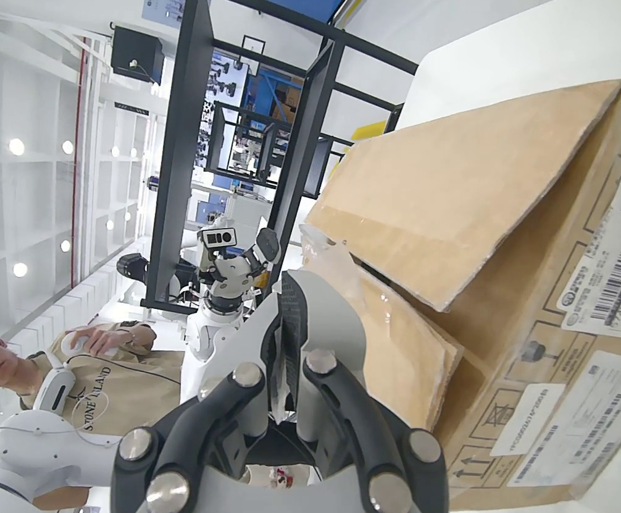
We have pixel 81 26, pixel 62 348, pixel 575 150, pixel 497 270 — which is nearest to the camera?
pixel 575 150

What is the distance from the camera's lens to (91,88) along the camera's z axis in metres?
4.204

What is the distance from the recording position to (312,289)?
4.09 inches

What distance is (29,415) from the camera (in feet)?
1.379

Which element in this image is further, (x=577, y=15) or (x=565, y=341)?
(x=577, y=15)

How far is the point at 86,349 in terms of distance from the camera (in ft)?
2.641

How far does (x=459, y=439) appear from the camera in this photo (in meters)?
0.158

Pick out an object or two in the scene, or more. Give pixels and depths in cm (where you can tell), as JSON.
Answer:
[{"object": "box", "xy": [462, 229], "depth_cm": 16.0}, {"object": "loose tape", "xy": [331, 260]}]

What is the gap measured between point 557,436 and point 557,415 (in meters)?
0.019

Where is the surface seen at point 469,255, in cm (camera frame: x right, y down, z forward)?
(7.6, 0.0, 14.5)

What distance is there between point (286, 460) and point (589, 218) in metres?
1.000

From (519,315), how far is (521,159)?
0.251ft

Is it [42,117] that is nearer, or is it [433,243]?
[433,243]

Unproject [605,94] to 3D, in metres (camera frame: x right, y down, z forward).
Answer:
(0.125, -0.069, 0.124)

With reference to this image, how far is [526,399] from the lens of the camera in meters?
0.158

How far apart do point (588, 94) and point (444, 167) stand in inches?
3.17

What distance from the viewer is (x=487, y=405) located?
6.03 inches

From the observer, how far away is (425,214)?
0.194 m
